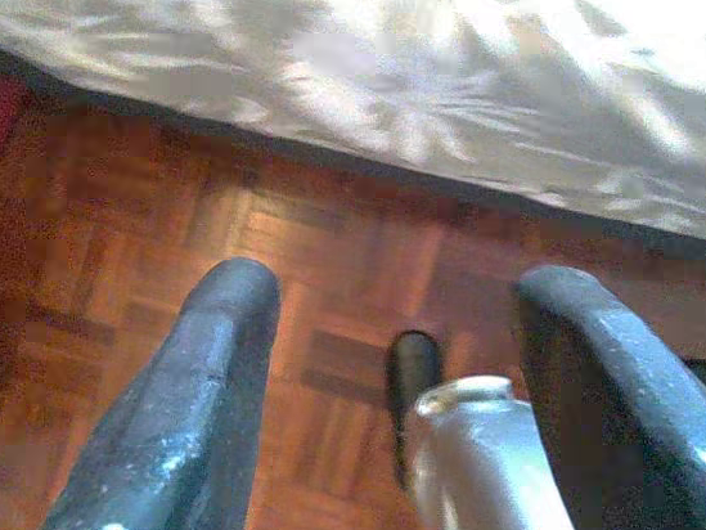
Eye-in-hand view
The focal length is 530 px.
Compared with point 695,89, is point 605,355 farther from the camera? Format: JSON
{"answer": false}
Compared with point 202,76, is point 584,336 farther from the camera? Format: JSON
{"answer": false}
Compared with point 392,97, is point 337,474 farther from the camera? Format: JSON
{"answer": true}
Estimate the true distance between point 584,336 and point 337,474. Answer in inches. Format: JSON
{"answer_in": 26.4}
Kindly provide the distance between point 695,89 and point 34,58. Answer in inches. Format: JSON
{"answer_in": 18.3}
What is the depth value of point 34,58? Answer in inches. Format: JSON
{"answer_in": 16.1}
In three-dimensional space, how far apart are point 202,76 and point 605,355? Answer in inches. Format: JSON
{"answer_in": 14.2}
